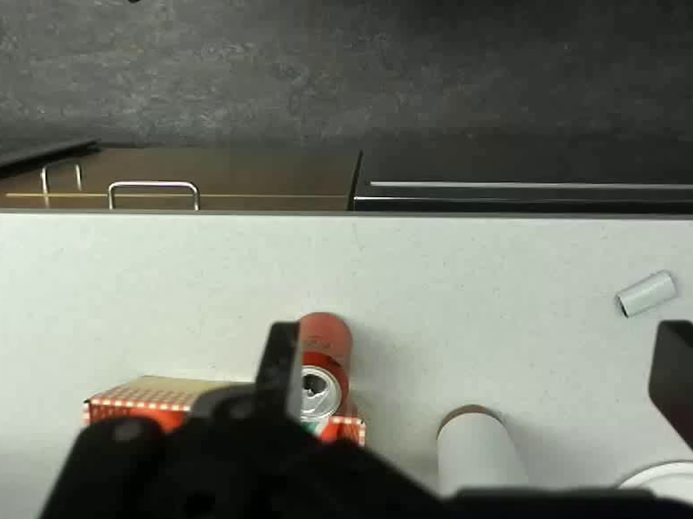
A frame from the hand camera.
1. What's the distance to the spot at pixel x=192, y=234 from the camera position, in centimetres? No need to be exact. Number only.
62
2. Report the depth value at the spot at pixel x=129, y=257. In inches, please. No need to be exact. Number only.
25
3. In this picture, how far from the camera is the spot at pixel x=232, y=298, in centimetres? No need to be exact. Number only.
63
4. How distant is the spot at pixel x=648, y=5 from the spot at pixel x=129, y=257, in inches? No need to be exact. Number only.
48
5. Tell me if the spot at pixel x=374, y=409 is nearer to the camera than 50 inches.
Yes.
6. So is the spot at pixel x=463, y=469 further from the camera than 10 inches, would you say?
Yes.
